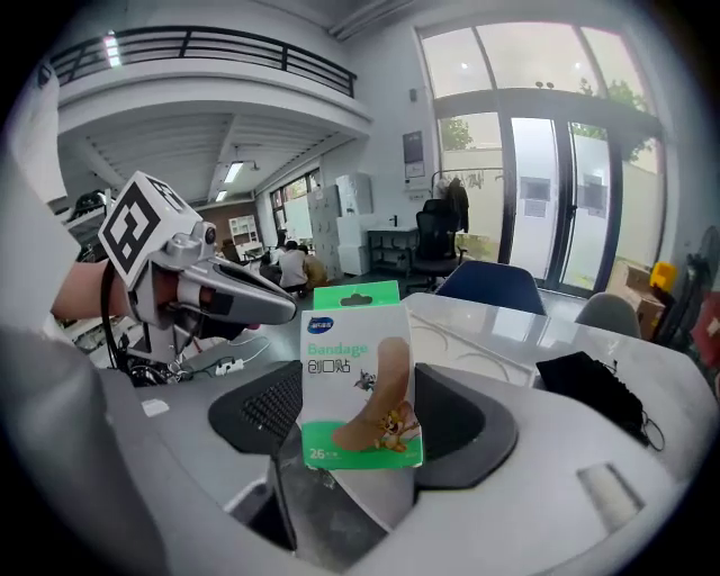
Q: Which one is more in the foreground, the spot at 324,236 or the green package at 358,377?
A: The green package at 358,377
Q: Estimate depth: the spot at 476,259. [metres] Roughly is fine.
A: 2.2 m
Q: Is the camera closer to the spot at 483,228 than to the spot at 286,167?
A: Yes
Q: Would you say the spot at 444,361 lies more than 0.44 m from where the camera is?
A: No
